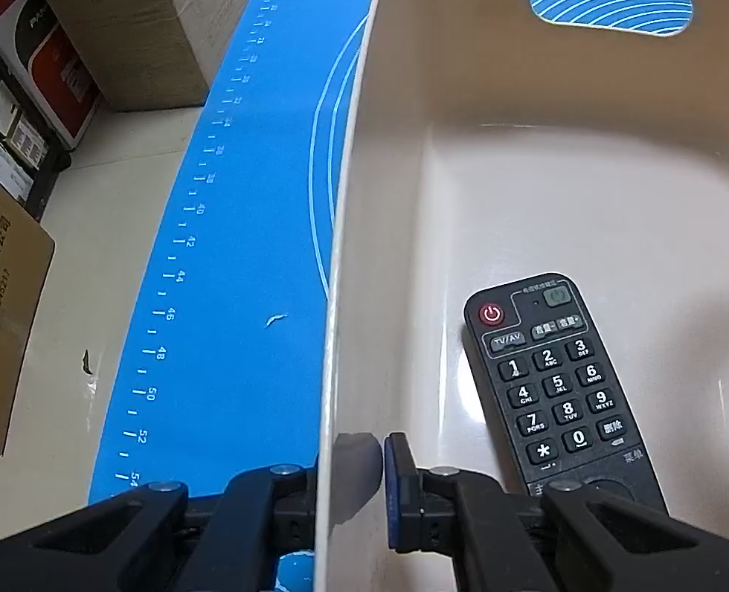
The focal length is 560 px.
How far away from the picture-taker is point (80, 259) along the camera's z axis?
33.69 inches

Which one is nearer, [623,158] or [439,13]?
[439,13]

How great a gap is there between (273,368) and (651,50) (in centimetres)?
23.6

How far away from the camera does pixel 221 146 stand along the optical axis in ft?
0.967

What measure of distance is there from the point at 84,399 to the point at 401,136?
72.1cm

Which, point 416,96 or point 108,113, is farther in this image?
point 108,113

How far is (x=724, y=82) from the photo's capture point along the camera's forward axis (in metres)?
0.227

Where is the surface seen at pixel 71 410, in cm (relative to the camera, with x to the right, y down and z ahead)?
(-43.7, 16.8, 73.2)

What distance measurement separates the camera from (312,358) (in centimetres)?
23.2

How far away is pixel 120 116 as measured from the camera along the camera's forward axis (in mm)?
1012

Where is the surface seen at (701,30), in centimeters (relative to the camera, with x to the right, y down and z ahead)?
(16.4, -13.1, 21.2)

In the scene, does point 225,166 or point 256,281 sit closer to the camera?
point 256,281

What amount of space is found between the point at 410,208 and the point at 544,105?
107 millimetres

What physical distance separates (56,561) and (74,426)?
777 mm

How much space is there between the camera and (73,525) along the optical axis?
72 millimetres

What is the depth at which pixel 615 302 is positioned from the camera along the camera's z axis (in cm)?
22.7

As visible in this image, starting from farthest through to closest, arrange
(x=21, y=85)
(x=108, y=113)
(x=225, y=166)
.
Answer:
(x=108, y=113), (x=21, y=85), (x=225, y=166)

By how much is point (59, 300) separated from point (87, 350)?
0.396 ft

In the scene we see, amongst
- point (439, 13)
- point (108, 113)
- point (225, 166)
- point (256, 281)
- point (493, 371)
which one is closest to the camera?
point (493, 371)

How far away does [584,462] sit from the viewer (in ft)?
0.588

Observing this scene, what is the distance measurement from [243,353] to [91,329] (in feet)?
2.189

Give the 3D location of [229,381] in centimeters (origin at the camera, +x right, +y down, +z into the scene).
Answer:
(-5.8, 3.6, 23.2)

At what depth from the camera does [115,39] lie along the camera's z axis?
0.840m
